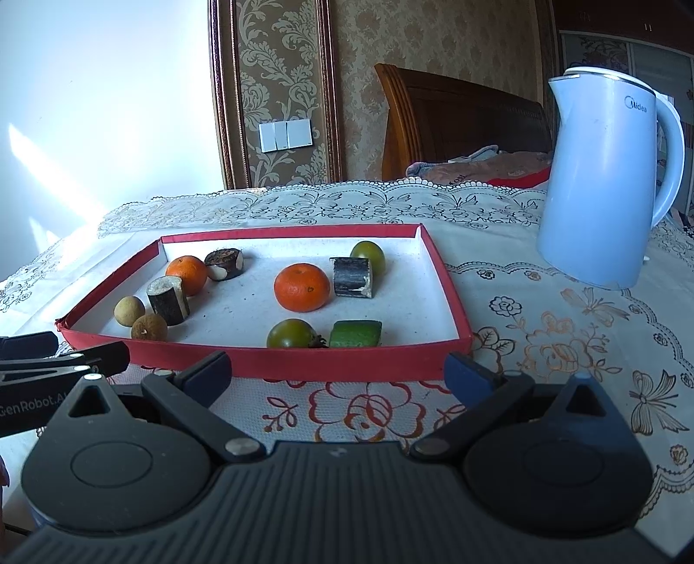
If a finger tracing straight across the picture must touch the light blue kettle before the green block seen at (356, 333), does it start from the left or right?
(1) left
(2) right
2

If a horizontal line sweeps up the photo from its bottom edge, which would it touch first, the light blue kettle or the green block seen at (356, 333)?
(1) the light blue kettle
(2) the green block
2

To centre the light blue kettle in view, should the wrist camera pan left or right?
(1) right
(2) left
1

